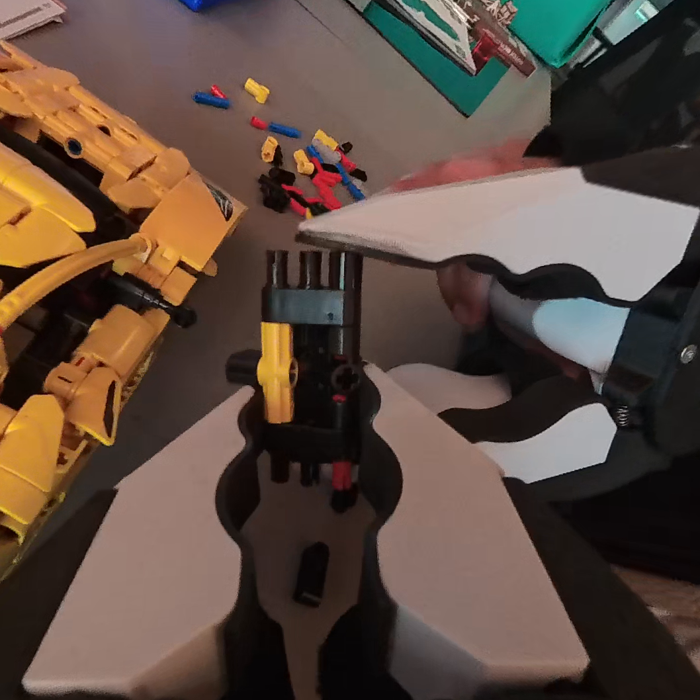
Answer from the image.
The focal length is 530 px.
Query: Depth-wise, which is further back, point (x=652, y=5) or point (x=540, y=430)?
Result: point (x=652, y=5)
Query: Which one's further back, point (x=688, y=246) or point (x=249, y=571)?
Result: point (x=688, y=246)
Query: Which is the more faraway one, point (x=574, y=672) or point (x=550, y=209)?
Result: point (x=550, y=209)
